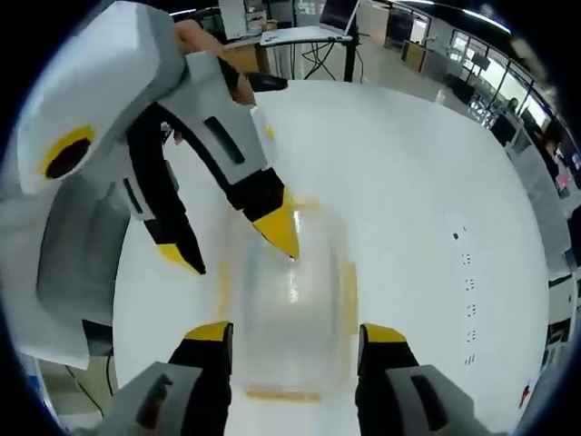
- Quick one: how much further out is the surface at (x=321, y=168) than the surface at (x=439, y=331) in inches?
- 4.1 in
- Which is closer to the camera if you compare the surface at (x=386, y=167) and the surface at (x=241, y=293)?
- The surface at (x=241, y=293)
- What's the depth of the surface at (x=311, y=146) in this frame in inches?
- 11.9 in
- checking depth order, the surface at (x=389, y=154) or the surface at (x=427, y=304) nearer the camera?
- The surface at (x=427, y=304)
